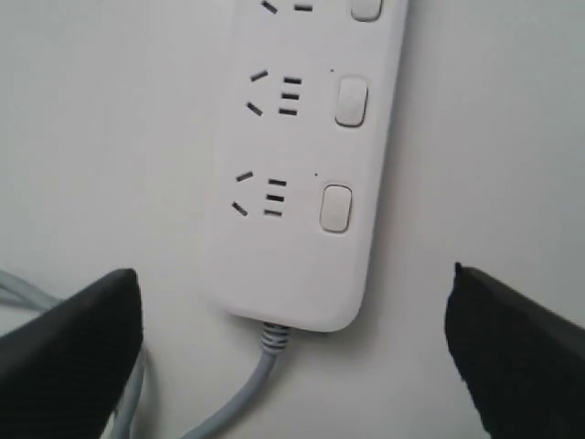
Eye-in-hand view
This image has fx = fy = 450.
[request] Estimate the distance from the camera to the strip at (302,183). Give it in cm.
[reply] The strip at (302,183) is at a depth of 17.9 cm.
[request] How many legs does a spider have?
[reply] A spider has eight legs.
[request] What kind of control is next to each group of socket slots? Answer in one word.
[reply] Switch
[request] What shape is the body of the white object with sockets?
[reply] A rectangle with rounded corners
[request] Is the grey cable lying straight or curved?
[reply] The grey cable is curved.
